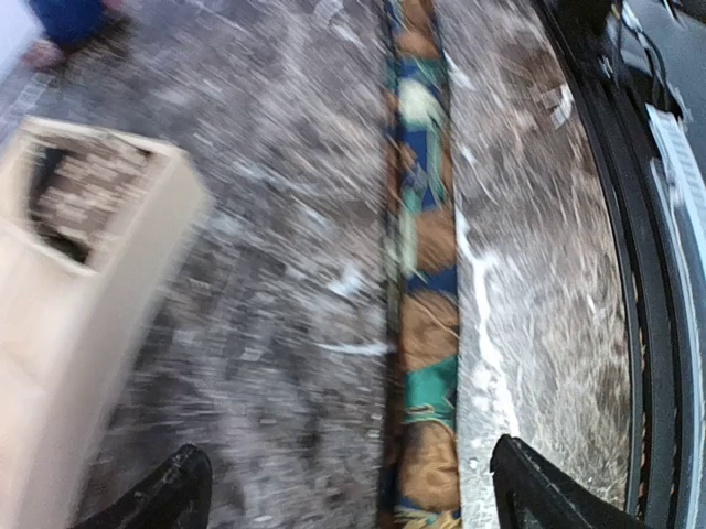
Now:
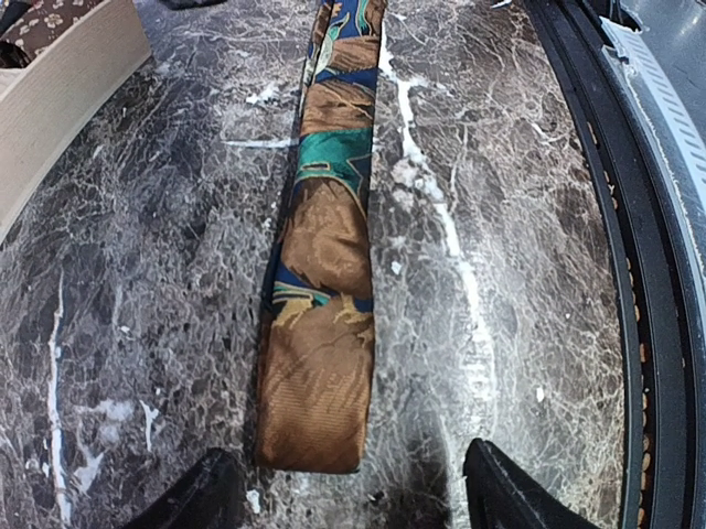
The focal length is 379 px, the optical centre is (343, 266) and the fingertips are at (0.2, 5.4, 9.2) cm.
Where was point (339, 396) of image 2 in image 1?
out of view
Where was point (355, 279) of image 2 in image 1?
[451, 494]
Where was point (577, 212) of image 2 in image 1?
[611, 388]
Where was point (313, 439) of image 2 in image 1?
out of view
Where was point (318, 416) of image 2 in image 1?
out of view
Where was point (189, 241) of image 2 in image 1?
[306, 450]
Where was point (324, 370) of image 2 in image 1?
out of view
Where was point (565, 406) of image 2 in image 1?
out of view
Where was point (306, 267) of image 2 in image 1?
[417, 492]
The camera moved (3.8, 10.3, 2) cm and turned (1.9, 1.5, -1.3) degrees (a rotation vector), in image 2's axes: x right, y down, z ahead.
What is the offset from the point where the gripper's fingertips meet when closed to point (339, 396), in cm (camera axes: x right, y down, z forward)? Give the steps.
Match in image 1: out of view, so can't triangulate
Estimated depth ≈ 10.1 cm
Right of the camera = (x - centre x) × depth / focal length = (339 - 343) × 10.1 / 379 = -0.1 cm
Down from the camera = (y - centre y) × depth / focal length = (396 - 266) × 10.1 / 379 = 3.5 cm
Offset = (right, down, depth) - fingertips = (-0.1, 3.5, 10.1) - (0.2, 5.4, 9.2) = (-0.3, -1.9, 0.9) cm
Is that point where the fingertips would close? no
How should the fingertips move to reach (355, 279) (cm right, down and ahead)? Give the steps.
Match in image 1: (451, 494)
Lens distortion: too large to triangulate
Estimated depth ≈ 11.9 cm
Right of the camera = (x - centre x) × depth / focal length = (355 - 343) × 11.9 / 379 = 0.4 cm
Down from the camera = (y - centre y) × depth / focal length = (279 - 266) × 11.9 / 379 = 0.4 cm
Offset = (right, down, depth) - fingertips = (0.4, 0.4, 11.9) - (0.2, 5.4, 9.2) = (0.2, -5.0, 2.7) cm
Is that point where the fingertips would close? no
